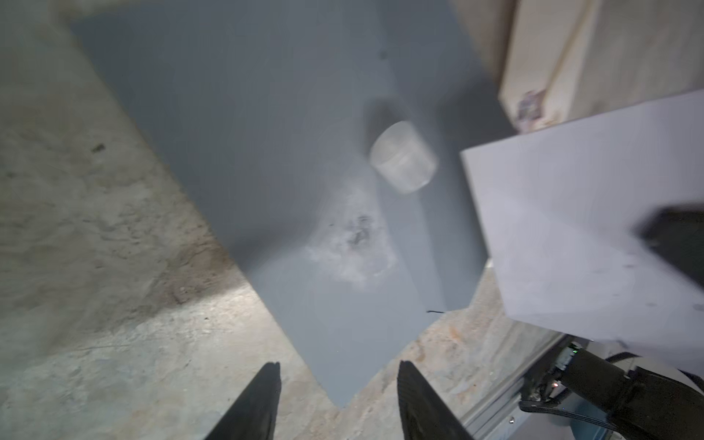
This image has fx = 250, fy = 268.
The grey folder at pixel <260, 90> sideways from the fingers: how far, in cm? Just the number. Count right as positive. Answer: -3.1
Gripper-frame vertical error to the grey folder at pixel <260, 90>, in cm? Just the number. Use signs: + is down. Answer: -9.2
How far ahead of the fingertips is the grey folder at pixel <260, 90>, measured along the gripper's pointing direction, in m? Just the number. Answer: 0.054
